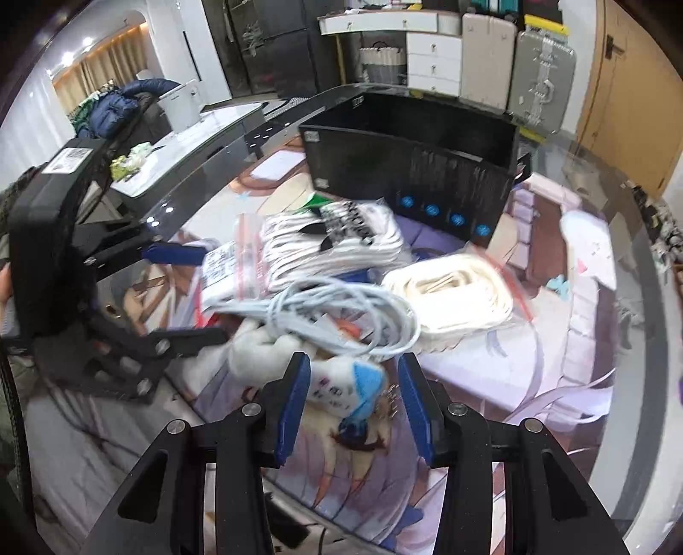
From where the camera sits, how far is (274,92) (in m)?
1.804

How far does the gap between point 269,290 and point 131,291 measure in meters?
0.193

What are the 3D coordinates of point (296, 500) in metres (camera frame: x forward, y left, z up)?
(0.113, 0.033, -0.116)

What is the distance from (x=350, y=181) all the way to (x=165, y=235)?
0.804ft

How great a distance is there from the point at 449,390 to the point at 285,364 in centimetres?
9.4

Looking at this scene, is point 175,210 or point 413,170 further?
point 175,210

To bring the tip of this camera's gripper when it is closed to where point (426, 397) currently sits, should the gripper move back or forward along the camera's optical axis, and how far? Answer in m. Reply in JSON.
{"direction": "back", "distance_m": 0.045}

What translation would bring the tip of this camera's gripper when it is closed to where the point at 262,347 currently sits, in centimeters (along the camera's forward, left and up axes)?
(0.6, 5.1, 0.8)

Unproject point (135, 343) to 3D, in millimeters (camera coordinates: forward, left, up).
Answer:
(108, 124, -27)

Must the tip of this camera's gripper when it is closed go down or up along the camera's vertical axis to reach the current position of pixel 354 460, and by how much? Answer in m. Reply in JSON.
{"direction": "down", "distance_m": 0.054}

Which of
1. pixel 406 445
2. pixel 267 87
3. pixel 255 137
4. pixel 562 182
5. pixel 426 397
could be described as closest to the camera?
pixel 426 397

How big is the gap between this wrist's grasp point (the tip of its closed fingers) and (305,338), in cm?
3.1

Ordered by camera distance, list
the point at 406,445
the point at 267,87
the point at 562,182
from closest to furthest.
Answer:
the point at 406,445 → the point at 562,182 → the point at 267,87

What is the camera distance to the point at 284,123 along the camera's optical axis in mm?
416

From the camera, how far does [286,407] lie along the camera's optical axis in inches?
3.11

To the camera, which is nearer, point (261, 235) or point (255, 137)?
point (261, 235)

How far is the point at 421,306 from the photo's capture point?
148 mm

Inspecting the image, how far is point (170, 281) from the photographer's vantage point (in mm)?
203

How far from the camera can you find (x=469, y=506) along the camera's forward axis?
4.0 centimetres

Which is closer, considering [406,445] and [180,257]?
[406,445]

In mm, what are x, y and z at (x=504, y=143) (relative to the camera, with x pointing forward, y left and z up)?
(193, -147, 149)

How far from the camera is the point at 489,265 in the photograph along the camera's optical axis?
0.160m

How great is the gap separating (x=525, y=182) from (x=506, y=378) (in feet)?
0.751

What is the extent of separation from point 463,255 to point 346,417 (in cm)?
12.7

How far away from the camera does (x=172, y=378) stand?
6.08 inches

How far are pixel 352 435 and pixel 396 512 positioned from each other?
5.3 cm

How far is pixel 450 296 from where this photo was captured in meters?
0.150
